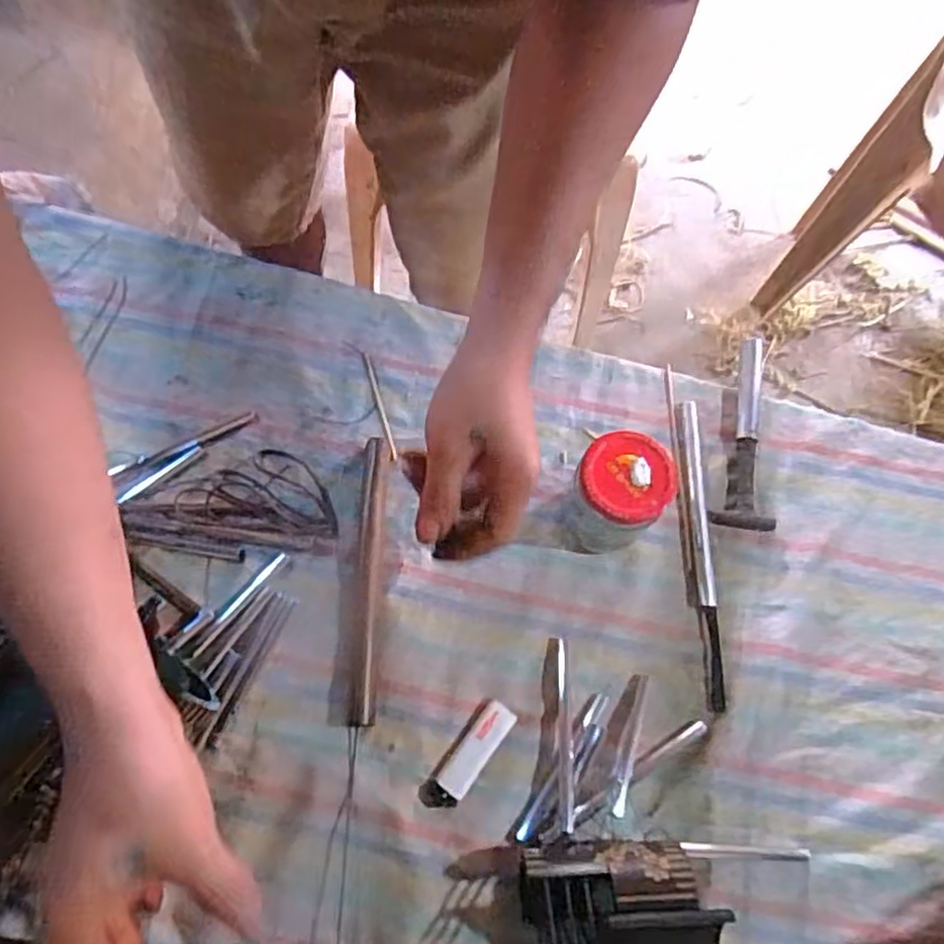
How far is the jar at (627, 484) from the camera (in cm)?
51.4
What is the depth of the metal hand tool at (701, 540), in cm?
55.2
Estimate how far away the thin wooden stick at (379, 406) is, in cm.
58.3
